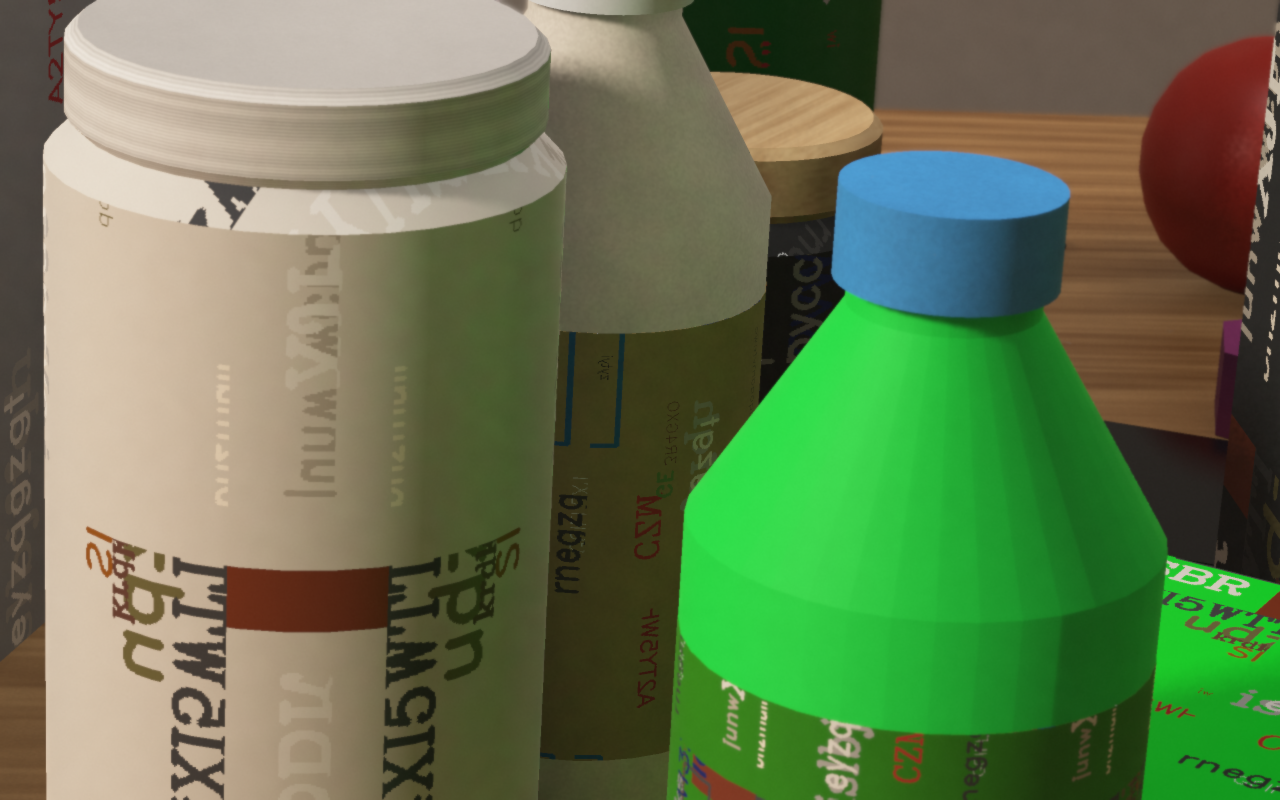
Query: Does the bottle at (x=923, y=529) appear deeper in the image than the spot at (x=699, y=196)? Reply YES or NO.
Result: NO
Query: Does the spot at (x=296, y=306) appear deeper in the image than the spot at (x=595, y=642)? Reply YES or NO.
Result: NO
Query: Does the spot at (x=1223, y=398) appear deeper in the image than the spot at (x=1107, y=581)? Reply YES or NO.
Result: YES
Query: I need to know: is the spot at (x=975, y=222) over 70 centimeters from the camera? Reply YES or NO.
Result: NO
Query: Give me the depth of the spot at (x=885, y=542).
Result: 46.6 centimeters
